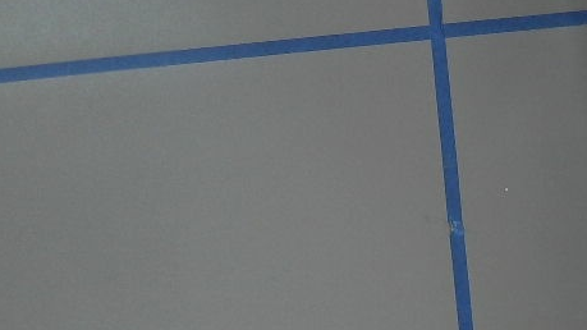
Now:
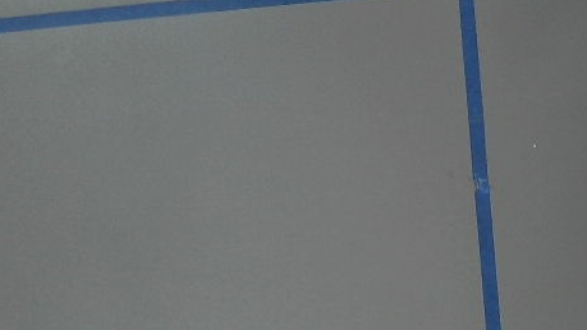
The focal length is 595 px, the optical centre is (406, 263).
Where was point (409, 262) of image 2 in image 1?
[387, 303]
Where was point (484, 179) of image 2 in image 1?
[458, 222]
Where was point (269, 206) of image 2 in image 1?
[250, 250]
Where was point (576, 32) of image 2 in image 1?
[544, 80]
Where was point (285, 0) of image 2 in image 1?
[265, 51]
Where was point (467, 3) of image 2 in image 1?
[440, 52]
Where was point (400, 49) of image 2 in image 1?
[376, 97]
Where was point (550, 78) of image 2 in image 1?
[520, 124]
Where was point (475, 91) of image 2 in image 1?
[448, 137]
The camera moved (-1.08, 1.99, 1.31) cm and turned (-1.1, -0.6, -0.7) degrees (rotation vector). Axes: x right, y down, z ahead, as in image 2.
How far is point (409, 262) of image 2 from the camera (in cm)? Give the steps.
Match in image 1: (387, 303)
Lens distortion: small
Without the rotation = (387, 303) rotated by (1.1, 0.6, 0.7) degrees = (393, 291)
Parallax in y = 291 - 262 = 29 px
Pixels from centre = 291 - 263 = 28 px
Depth = (focal length × move down - pixels from centre × move ahead) / parallax = (595 × 1.99 - 28 × 1.31) / 29 = (1184.05 - 36.68) / 29 = 1147.37 / 29 = 39.6 cm
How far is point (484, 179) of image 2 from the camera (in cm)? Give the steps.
Match in image 1: (458, 222)
Lens distortion: small
Without the rotation = (458, 222) rotated by (1.1, 0.6, 0.7) degrees = (465, 211)
Parallax in y = 211 - 179 = 32 px
Pixels from centre = 211 - 263 = -52 px
Depth = (focal length × move down - pixels from centre × move ahead) / parallax = (595 × 1.99 - (-52) × 1.31) / 32 = (1184.05 - (-68.12)) / 32 = 1252.17 / 32 = 39.1 cm
